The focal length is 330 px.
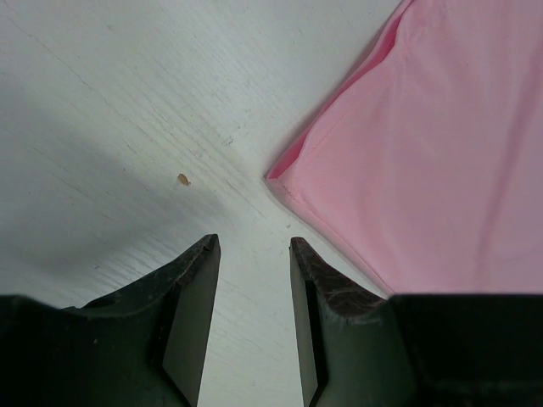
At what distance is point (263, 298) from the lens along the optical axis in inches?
8.08

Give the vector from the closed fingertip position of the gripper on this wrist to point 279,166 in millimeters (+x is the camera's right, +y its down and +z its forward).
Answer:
(13, -39, 33)

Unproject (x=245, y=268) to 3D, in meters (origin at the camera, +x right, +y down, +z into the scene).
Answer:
(-0.011, 0.035, 0.192)

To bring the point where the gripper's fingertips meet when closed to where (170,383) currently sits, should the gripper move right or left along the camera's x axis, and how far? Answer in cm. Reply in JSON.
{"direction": "left", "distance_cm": 1.7}

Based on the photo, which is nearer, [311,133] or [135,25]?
[135,25]

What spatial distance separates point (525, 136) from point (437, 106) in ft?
0.512

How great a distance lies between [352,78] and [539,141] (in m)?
0.279

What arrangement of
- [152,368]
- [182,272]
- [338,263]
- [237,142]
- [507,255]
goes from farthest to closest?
[507,255]
[338,263]
[237,142]
[182,272]
[152,368]

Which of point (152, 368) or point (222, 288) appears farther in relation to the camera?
point (222, 288)

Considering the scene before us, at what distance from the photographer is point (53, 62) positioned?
0.399ft

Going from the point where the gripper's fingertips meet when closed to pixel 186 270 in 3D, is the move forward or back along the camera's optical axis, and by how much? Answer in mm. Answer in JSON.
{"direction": "back", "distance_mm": 49}

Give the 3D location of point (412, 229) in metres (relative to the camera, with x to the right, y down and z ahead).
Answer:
(0.119, 0.018, 0.267)

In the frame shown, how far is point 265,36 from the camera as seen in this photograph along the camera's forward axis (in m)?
0.160

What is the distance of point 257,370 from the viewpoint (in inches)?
8.65

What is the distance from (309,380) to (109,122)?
0.121 metres

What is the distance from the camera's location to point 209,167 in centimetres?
16.4

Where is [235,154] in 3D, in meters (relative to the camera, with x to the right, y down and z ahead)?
(-0.015, -0.026, 0.170)

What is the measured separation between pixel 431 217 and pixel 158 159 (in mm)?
228

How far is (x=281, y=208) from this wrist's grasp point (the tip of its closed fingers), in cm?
5.0

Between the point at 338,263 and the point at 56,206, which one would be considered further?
the point at 338,263

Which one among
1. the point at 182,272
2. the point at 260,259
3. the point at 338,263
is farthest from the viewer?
the point at 338,263

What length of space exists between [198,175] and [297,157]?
0.178 feet

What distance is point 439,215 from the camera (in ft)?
0.927

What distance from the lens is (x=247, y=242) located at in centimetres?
18.8

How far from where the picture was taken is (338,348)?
5.1 cm

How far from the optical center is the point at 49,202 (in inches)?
5.22
